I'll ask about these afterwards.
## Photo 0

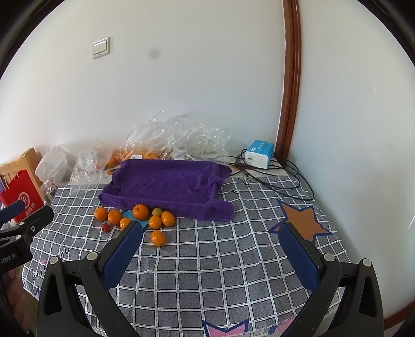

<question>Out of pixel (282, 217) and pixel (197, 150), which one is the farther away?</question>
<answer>pixel (197, 150)</answer>
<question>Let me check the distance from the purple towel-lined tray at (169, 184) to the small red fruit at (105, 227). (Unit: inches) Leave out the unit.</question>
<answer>9.2</answer>
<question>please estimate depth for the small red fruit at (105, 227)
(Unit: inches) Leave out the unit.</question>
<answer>12.5</answer>
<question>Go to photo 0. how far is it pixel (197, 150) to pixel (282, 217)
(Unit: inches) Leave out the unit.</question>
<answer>15.2</answer>
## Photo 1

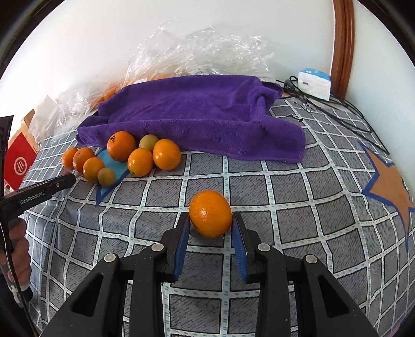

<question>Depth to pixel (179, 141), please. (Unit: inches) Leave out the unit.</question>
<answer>7.4</answer>
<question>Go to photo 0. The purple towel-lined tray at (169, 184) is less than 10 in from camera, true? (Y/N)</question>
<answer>N</answer>
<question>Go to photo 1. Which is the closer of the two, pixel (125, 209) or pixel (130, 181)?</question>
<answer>pixel (125, 209)</answer>
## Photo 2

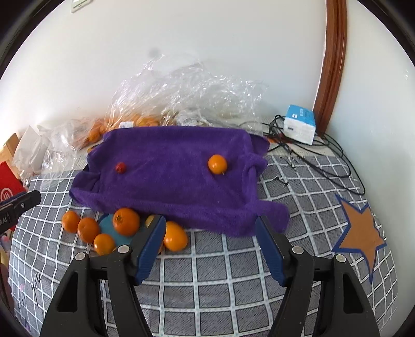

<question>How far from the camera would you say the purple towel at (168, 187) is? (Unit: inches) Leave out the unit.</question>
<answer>10.3</answer>
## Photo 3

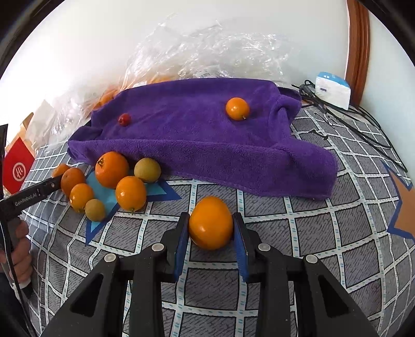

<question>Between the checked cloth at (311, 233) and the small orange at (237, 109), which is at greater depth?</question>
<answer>small orange</answer>
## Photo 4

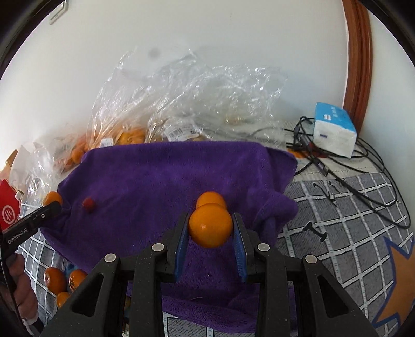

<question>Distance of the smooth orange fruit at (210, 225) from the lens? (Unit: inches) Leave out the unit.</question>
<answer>3.8</answer>
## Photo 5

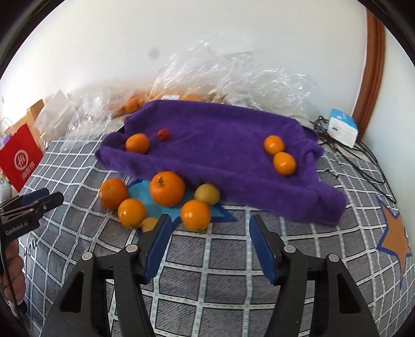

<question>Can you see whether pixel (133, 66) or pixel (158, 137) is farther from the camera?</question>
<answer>pixel (133, 66)</answer>
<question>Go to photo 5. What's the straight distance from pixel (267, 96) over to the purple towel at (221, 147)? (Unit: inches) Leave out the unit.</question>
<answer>9.1</answer>
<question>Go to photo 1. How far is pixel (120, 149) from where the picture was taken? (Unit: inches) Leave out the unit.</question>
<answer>7.0</answer>
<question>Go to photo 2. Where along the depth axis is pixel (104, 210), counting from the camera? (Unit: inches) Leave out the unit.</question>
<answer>8.6</answer>
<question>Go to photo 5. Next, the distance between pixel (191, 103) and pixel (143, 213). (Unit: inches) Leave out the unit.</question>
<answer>10.5</answer>
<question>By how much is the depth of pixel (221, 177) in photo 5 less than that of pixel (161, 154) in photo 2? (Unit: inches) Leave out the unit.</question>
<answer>5.7</answer>
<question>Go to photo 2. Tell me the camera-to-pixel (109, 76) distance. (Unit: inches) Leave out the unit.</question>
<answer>13.5</answer>
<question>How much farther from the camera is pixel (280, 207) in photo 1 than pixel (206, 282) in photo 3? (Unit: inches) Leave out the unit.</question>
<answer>1.6</answer>
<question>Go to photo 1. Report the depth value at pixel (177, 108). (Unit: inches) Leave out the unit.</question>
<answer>10.3</answer>
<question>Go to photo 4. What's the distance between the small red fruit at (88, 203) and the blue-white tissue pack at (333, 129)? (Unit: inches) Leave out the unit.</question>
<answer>16.3</answer>
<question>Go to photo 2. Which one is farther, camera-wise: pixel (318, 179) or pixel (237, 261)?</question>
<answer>pixel (318, 179)</answer>
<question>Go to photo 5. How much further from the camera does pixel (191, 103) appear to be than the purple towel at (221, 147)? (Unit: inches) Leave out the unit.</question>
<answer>2.8</answer>
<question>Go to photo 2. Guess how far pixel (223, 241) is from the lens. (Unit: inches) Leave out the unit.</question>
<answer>8.0</answer>
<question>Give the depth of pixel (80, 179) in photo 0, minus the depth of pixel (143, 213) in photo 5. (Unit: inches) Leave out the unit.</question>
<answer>11.6</answer>
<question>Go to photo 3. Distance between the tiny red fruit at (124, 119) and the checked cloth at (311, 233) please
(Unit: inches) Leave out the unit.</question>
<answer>11.6</answer>
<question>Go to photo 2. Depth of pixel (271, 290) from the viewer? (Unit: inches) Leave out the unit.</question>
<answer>6.0</answer>
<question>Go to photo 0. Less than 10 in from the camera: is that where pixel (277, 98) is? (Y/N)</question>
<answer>N</answer>
